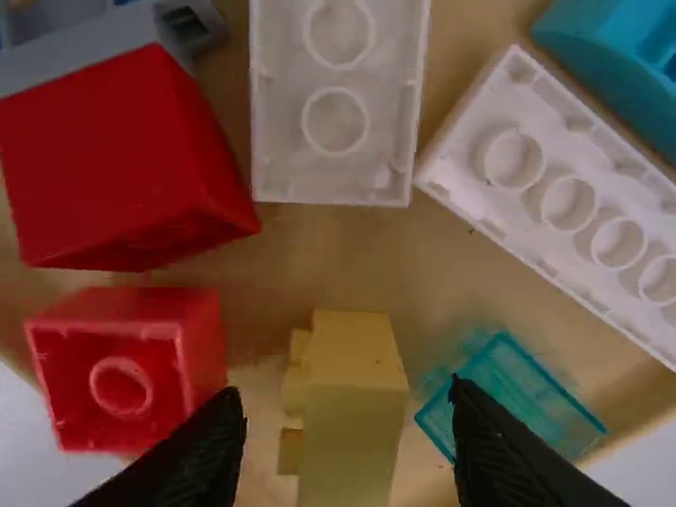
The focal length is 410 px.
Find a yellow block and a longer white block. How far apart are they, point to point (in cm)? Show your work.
Yellow block: at (351, 423), depth ≈ 7.6 cm
Longer white block: at (581, 201), depth ≈ 8.6 cm
Difference across the image ≈ 6.4 cm
Depth difference = 8.6 - 7.6 = 1.0 cm
Distance = √(difference across the image² + depth difference²) = √(6.4² + 1.0²) = 6.5 cm
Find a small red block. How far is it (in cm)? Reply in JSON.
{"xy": [127, 364], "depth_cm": 7.9}
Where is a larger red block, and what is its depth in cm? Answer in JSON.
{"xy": [111, 160], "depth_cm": 6.6}
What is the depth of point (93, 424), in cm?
8.6
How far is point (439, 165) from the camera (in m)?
0.08
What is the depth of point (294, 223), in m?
0.10
